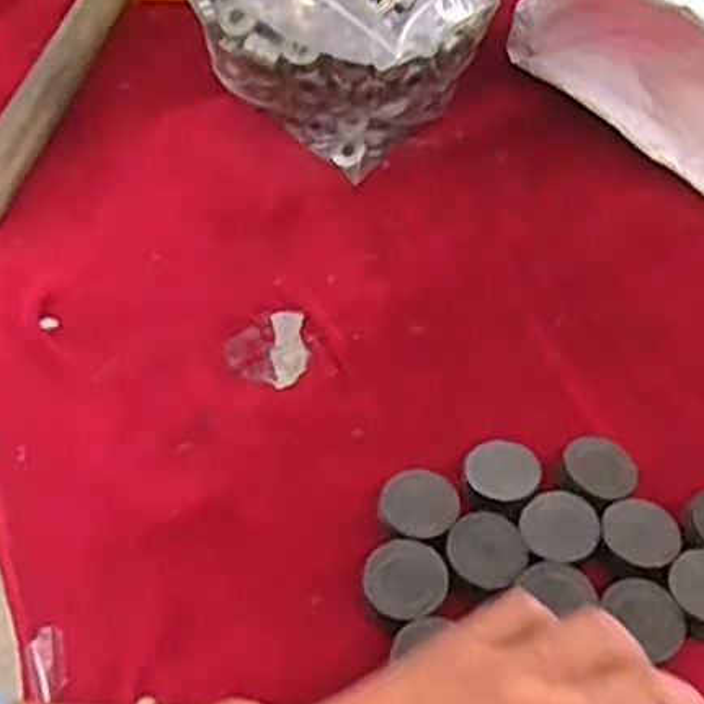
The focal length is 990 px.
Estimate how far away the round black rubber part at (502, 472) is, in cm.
43.5
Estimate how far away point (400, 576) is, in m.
0.390
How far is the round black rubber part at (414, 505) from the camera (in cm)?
42.2
